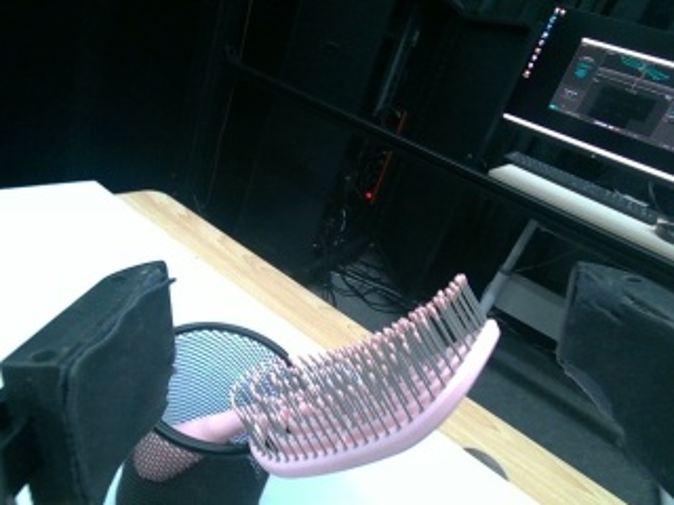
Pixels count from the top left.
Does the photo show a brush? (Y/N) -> Y
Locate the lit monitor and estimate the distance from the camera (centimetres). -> [635, 95], 129.3 cm
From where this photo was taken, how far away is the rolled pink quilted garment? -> No rolled pink quilted garment in view, so I can't say.
